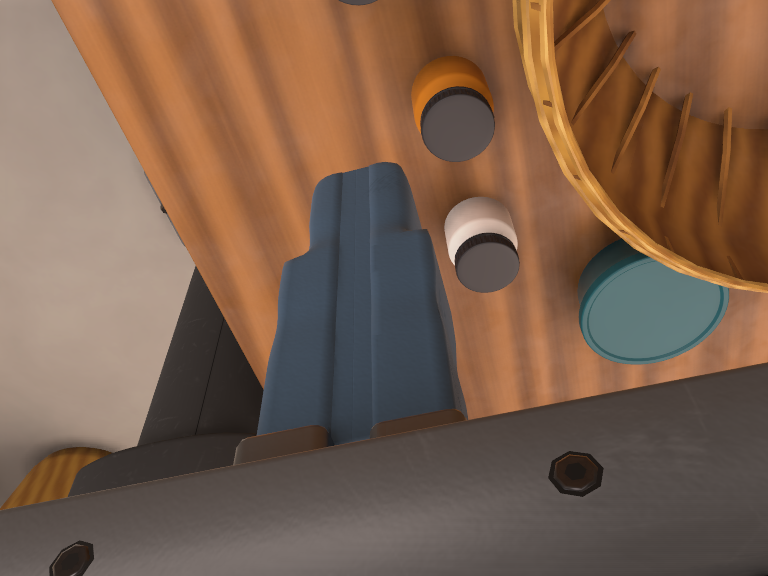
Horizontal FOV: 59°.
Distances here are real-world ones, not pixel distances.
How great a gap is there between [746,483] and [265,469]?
4.5cm

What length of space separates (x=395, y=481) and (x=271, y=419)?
33 millimetres

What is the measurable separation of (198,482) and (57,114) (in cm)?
140.2

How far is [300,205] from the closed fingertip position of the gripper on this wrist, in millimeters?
414

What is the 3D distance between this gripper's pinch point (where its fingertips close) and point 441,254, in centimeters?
44.3

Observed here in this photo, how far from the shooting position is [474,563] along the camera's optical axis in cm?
5.8

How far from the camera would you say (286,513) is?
0.218ft

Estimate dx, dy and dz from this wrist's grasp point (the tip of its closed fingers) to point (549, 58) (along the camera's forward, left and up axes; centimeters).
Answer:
(20.3, -9.0, 10.2)

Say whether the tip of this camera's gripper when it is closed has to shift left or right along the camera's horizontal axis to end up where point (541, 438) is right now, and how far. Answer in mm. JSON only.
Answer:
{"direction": "right", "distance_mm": 19}

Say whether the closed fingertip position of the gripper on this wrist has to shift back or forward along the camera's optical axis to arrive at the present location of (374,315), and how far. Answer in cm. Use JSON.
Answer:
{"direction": "back", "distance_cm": 4.7}

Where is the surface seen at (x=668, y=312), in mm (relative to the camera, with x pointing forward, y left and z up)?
(585, -244, -21)

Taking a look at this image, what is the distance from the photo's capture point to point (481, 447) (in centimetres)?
6.6

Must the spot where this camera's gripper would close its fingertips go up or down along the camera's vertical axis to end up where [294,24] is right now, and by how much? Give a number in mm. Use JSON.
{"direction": "up", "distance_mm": 163}

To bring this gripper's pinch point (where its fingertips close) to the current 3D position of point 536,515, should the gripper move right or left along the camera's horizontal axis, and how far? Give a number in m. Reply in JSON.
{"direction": "right", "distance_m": 0.017}

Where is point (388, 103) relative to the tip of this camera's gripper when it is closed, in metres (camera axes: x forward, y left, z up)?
(0.353, -0.007, 0.119)

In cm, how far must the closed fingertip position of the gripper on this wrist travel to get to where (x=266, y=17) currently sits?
36.3

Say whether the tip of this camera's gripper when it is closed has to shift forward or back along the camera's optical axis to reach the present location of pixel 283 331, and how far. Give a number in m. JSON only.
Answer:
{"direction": "back", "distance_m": 0.044}

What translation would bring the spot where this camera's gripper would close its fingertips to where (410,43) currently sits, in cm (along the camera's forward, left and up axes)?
(32.6, -2.2, 15.3)

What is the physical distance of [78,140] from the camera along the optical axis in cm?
132.5

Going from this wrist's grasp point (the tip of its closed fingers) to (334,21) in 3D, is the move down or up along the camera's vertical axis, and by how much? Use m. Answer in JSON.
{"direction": "up", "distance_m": 0.165}
